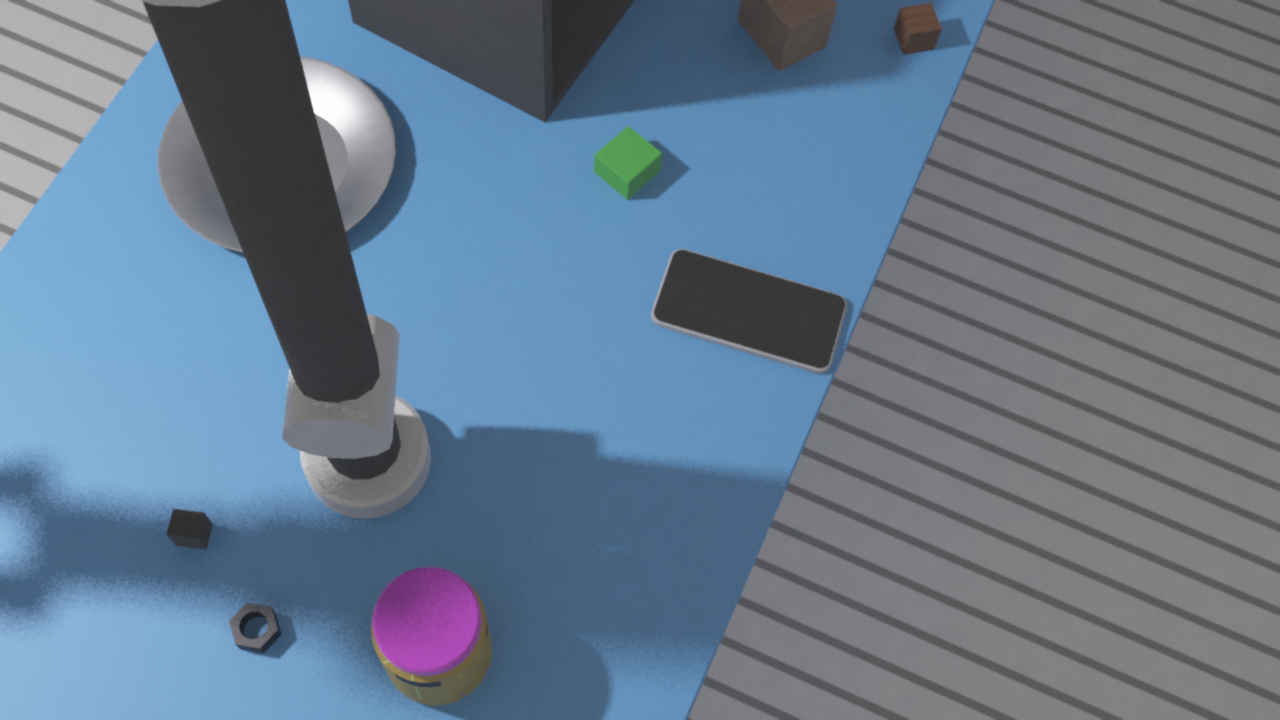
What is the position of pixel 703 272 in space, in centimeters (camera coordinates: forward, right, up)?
(121.1, 5.4, 7.4)

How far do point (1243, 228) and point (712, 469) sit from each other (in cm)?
139.5

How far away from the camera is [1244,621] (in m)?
1.935

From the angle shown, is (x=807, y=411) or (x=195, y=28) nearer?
(x=195, y=28)

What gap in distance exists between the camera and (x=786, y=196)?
1256 mm

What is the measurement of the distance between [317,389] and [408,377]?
234 millimetres

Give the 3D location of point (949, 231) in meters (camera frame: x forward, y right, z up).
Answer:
(2.168, 0.471, 0.196)

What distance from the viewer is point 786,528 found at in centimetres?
195.9

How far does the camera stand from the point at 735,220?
1.243 meters

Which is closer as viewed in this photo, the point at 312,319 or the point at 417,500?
the point at 312,319

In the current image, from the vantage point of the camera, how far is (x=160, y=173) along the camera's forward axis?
3.973 ft

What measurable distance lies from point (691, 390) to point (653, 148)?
22.0 centimetres

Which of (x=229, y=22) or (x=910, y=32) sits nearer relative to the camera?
(x=229, y=22)

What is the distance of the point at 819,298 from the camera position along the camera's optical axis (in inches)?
47.48

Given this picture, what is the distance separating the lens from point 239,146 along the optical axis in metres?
0.671

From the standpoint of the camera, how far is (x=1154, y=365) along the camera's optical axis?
209.0 cm

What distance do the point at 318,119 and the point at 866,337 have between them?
104.6 centimetres

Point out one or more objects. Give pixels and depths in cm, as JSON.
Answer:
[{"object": "block", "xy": [627, 162], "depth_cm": 122.9}]
